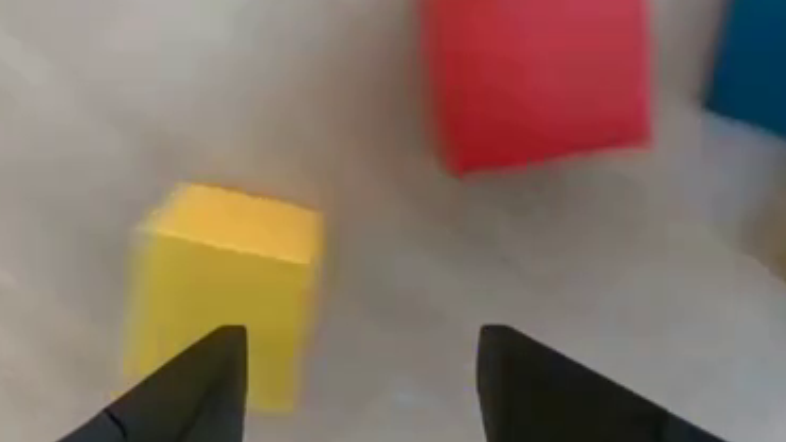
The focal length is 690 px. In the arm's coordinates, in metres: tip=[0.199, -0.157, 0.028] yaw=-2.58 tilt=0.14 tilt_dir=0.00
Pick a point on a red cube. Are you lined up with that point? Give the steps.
Red cube: at (538, 49)
Spot straight below the gripper: (367, 275)
Gap right in the picture ≈ 0.024 m
Gap up in the picture ≈ 0.046 m
Picture right, in the arm's axes = (cos(yaw), sin(yaw)) = (cos(-2.58), sin(-2.58)) = (-0.846, -0.533)
Picture up, in the arm's axes = (-sin(yaw), cos(yaw)) = (0.533, -0.846)
Move = gap right * picture right + gap up * picture up = 0.024 * (-0.846, -0.533) + 0.046 * (0.533, -0.846) = (0.004, -0.052) m
Target = tip + move = (0.199, -0.157) + (0.004, -0.052) = (0.203, -0.209) m
Length of the move = sqrt(0.004^2 + (-0.052)^2) = 0.052 m
Lined up (within 0.02 m)? 0.052 >= 0.02, so no
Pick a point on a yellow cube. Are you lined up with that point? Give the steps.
Yellow cube: at (228, 281)
Spot straight below the gripper: (367, 275)
Gap right in the picture ≈ -0.023 m
Gap up in the picture ≈ 0.009 m
Picture right, in the arm's axes = (cos(yaw), sin(yaw)) = (cos(-2.58), sin(-2.58)) = (-0.846, -0.533)
Picture up, in the arm's axes = (-sin(yaw), cos(yaw)) = (0.533, -0.846)
Move = gap right * picture right + gap up * picture up = -0.023 * (-0.846, -0.533) + 0.009 * (0.533, -0.846) = (0.024, 0.005) m
Target = tip + move = (0.199, -0.157) + (0.024, 0.005) = (0.223, -0.152) m
Length of the move = sqrt(0.024^2 + 0.005^2) = 0.025 m
Lined up (within 0.02 m)? 0.025 >= 0.02, so no
